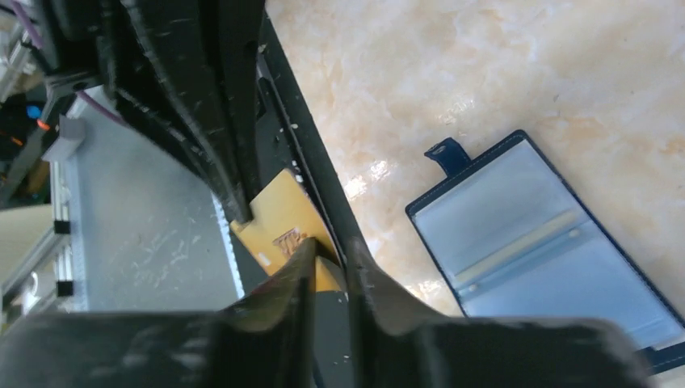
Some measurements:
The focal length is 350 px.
nearest to cam (the surface at x=455, y=253|the surface at x=394, y=200): the surface at x=455, y=253
which nearer the surface at x=571, y=184 or the surface at x=92, y=319: the surface at x=92, y=319
depth at the surface at x=418, y=77: 29.9 centimetres
the surface at x=278, y=68 camera distance: 40.4 centimetres
the surface at x=535, y=31 camera range: 25.1 centimetres
